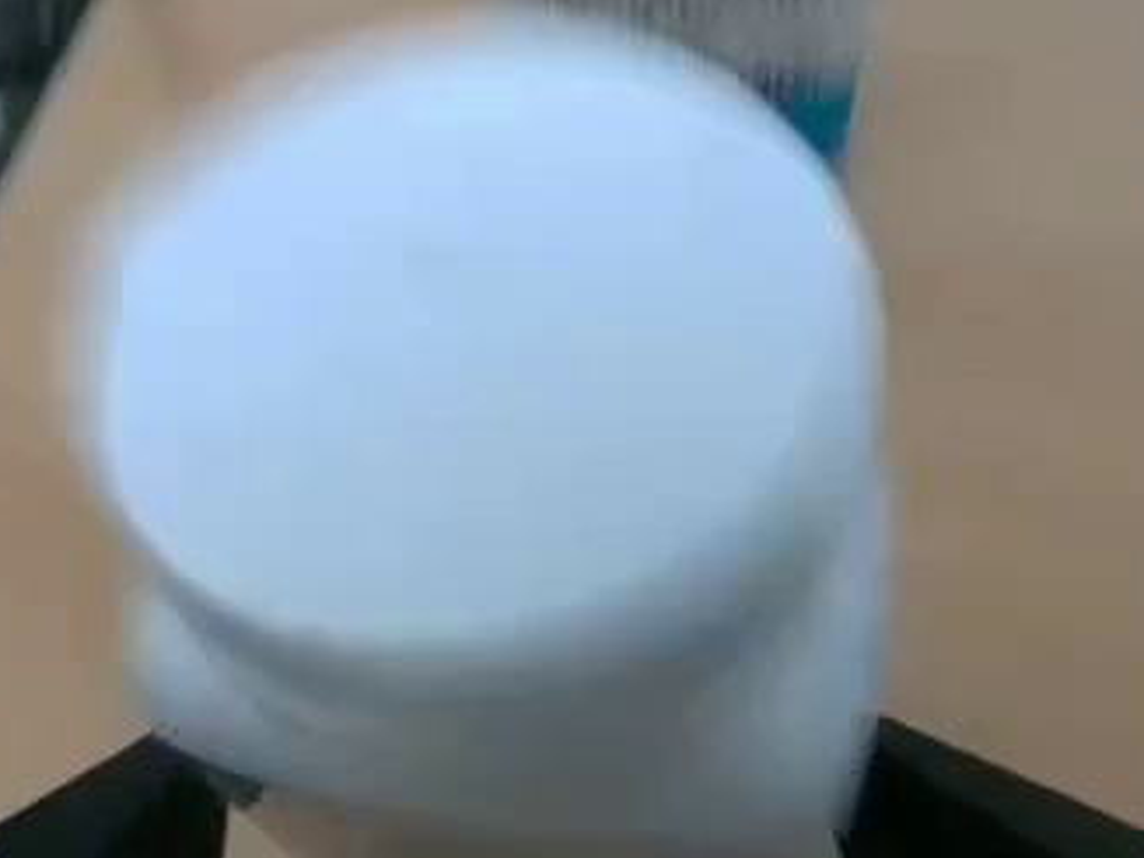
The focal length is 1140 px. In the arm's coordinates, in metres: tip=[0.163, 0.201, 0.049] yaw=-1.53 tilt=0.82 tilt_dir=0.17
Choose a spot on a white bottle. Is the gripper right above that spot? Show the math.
White bottle: at (491, 460)
Spot straight below the gripper: (516, 773)
Gap right in the picture ≈ 0.002 m
Gap up in the picture ≈ -0.001 m
Picture right, in the arm's axes = (cos(yaw), sin(yaw)) = (cos(-1.53), sin(-1.53)) = (0.041, -0.999)
Picture up, in the arm's axes = (-sin(yaw), cos(yaw)) = (0.999, 0.041)
Move = gap right × picture right + gap up × picture up = 0.002 × (0.041, -0.999) + (-0.001) × (0.999, 0.041) = (-0.001, -0.002) m
New position = tip + move = (0.163, 0.201) + (-0.001, -0.002) = (0.162, 0.199) m
Distance to move = √((-0.001)² + (-0.002)²) = 0.002 m
Lined up (within 0.02 m)? 0.002 < 0.02, so yes
